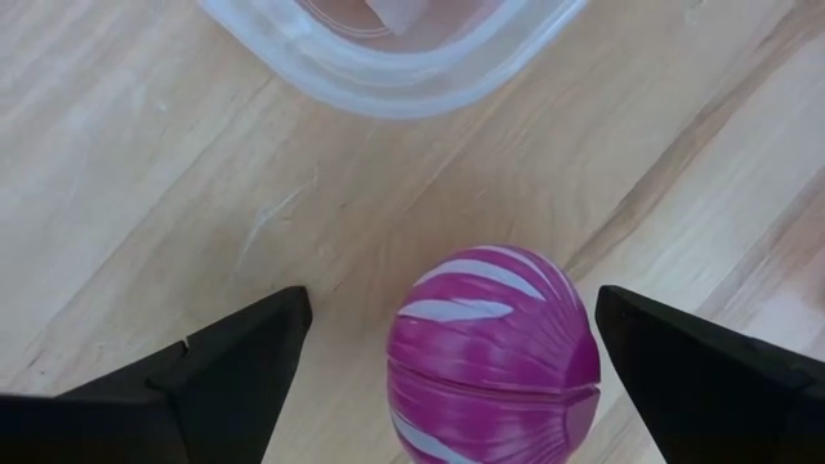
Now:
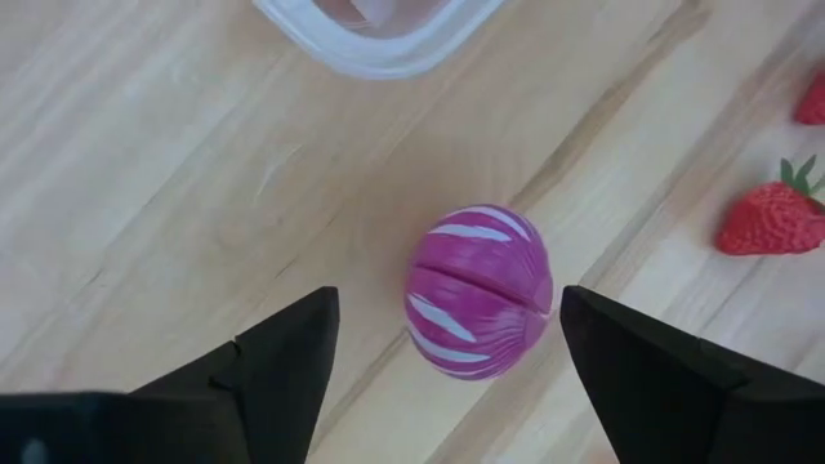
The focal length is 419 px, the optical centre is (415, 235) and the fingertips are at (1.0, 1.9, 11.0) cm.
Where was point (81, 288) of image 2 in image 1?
[16, 375]
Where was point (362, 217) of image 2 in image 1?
[379, 281]
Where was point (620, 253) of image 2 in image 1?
[713, 317]
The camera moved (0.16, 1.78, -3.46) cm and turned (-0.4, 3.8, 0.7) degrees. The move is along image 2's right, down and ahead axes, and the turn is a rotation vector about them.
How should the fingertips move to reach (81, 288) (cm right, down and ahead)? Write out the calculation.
In image 1: (16, 375)
Lens distortion: small
Corrected for the turn = (16, 375) rotated by (0.4, -3.8, -0.7) degrees = (-38, 387)
Disparity in x = -38 - 81 = -119 px
Pixels from centre = -38 - 415 = -453 px
Depth = (focal length * move right - pixels from centre * move ahead) / disparity = (419 * 0.16 - (-453) * (-3.46)) / (-119) = (67.04 - 1567.38) / (-119) = -1500.34 / (-119) = 12.6 cm
Right of the camera ≈ -10.2 cm
Down from the camera ≈ 1.6 cm
Offset = (right, down, depth) - fingertips = (-10.2, 1.6, 12.6) - (1.0, 1.9, 11.0) = (-11.2, -0.3, 1.6) cm
If I closed now, would that point be between the fingertips? no
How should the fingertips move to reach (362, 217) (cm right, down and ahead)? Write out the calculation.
In image 1: (379, 281)
Lens distortion: small
Corrected for the turn = (379, 281) rotated by (0.4, -3.8, -0.7) degrees = (351, 279)
Disparity in y = 279 - 217 = 62 px
Pixels from centre = 279 - 235 = 44 px
Depth = (focal length * move down - pixels from centre * move ahead) / disparity = (419 * 1.78 - 44 * (-3.46)) / 62 = (745.82 - (-152.24)) / 62 = 898.06 / 62 = 14.5 cm
Right of the camera = (x - centre x) * depth / focal length = (362 - 415) * 14.5 / 419 = -1.8 cm
Down from the camera = (y - centre y) * depth / focal length = (217 - 235) * 14.5 / 419 = -0.6 cm
Offset = (right, down, depth) - fingertips = (-1.8, -0.6, 14.5) - (1.0, 1.9, 11.0) = (-2.8, -2.5, 3.5) cm
If I closed now, would that point be between the fingertips? no
